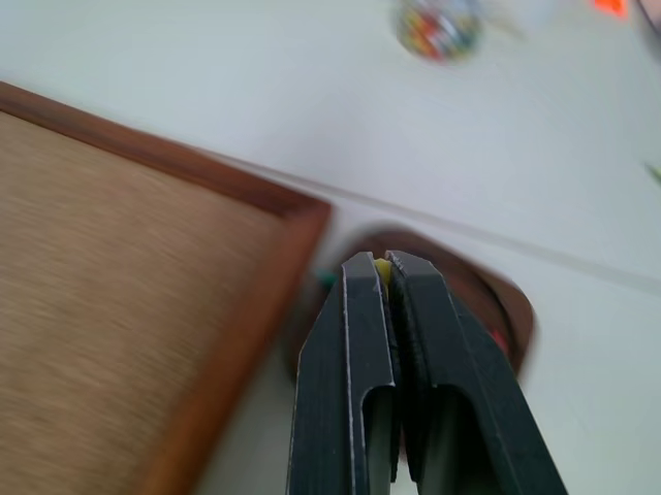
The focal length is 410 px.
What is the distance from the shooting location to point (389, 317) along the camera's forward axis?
75 millimetres

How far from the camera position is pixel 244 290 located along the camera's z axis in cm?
17.8

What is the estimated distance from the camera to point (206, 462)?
0.140 meters

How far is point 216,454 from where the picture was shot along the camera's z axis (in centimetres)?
14.5

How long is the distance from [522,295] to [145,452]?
0.177 meters

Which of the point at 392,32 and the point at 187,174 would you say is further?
the point at 392,32

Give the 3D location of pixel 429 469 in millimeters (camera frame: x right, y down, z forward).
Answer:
(17, 36, 64)

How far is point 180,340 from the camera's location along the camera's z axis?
16.3 centimetres

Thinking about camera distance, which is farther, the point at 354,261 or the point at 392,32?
the point at 392,32

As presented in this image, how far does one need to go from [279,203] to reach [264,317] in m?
0.065

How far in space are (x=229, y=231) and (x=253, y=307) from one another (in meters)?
0.044

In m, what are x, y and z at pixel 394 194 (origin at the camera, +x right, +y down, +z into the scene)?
(0.039, -0.030, 0.230)

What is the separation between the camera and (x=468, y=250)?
0.702 ft

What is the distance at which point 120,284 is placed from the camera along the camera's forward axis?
0.174 meters

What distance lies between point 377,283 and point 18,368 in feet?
0.492

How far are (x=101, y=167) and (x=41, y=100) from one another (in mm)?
66

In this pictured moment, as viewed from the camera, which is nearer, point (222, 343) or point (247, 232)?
point (222, 343)

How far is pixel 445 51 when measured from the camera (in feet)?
0.948

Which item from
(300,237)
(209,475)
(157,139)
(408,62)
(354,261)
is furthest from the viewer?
(408,62)

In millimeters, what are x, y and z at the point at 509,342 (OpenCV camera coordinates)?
(81, 42, 177)

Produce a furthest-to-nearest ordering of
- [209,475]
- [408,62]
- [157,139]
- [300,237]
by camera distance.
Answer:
[408,62], [157,139], [300,237], [209,475]

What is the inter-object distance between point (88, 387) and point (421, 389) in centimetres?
14.0

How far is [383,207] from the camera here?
0.732ft
